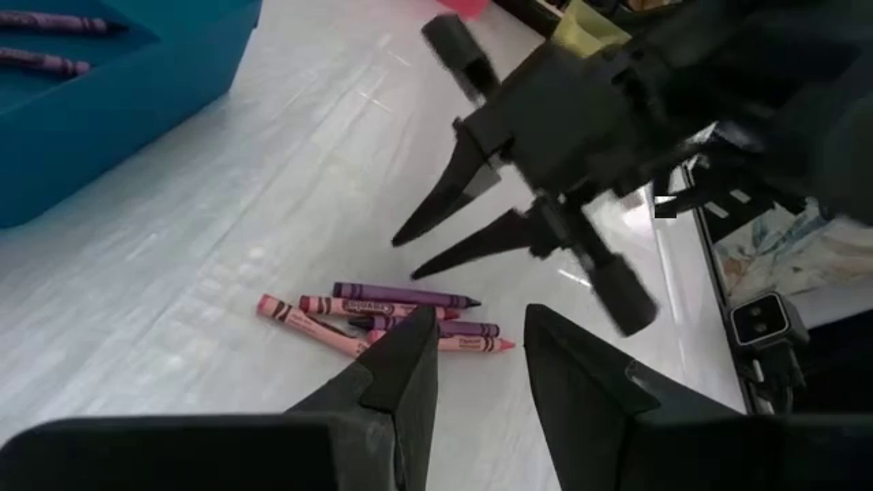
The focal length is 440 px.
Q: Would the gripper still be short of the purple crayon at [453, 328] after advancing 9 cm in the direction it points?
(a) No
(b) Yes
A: b
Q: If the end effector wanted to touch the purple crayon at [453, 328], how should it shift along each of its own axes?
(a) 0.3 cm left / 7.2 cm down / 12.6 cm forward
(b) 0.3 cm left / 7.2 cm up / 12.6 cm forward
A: a
